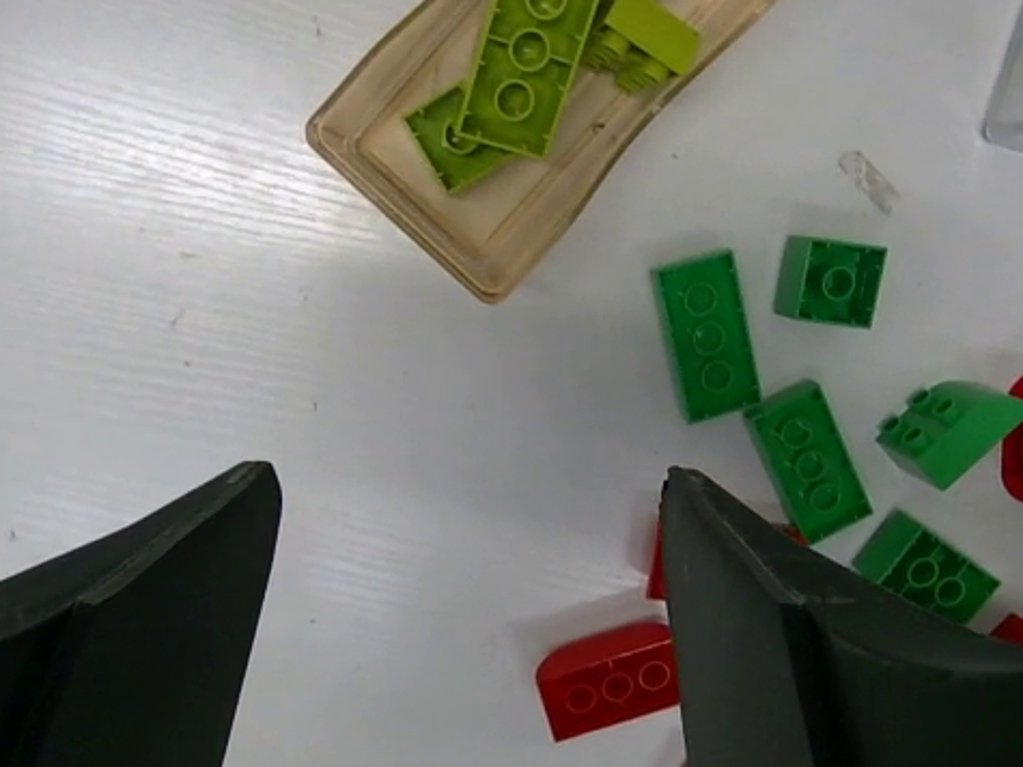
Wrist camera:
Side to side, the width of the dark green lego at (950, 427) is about 4.5 centimetres.
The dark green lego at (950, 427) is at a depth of 32.7 centimetres.
